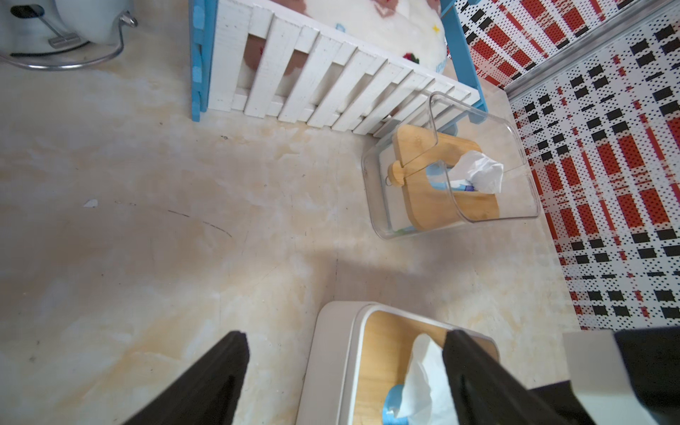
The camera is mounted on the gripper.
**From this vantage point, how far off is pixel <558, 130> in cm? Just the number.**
61.4

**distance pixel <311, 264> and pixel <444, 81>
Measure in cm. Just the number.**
21.5

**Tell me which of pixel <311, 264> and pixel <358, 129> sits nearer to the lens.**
pixel <311, 264>

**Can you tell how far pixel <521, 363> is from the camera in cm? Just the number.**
37.0

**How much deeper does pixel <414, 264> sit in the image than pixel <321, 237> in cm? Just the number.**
6.0

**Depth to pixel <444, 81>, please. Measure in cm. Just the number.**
24.0

